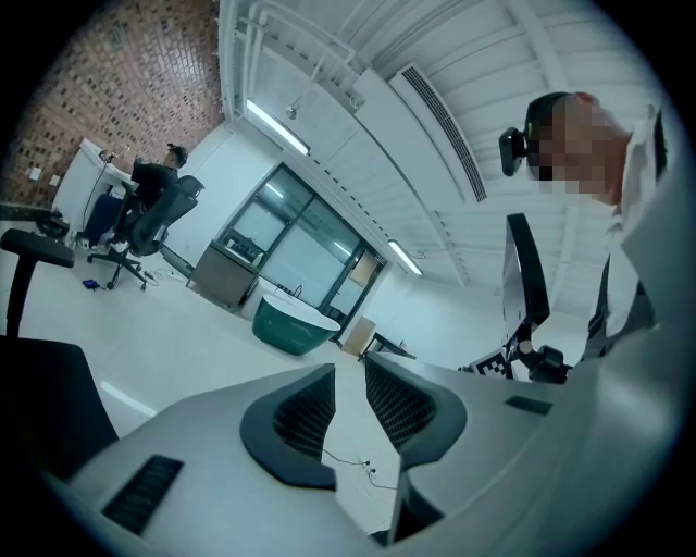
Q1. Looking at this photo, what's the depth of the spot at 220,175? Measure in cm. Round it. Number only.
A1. 205

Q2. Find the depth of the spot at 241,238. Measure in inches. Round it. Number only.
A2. 105

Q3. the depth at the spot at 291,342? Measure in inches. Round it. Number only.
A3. 81

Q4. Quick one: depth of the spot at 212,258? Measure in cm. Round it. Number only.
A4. 180

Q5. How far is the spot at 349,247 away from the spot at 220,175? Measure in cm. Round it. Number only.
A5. 301

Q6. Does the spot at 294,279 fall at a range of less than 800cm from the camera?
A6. Yes.

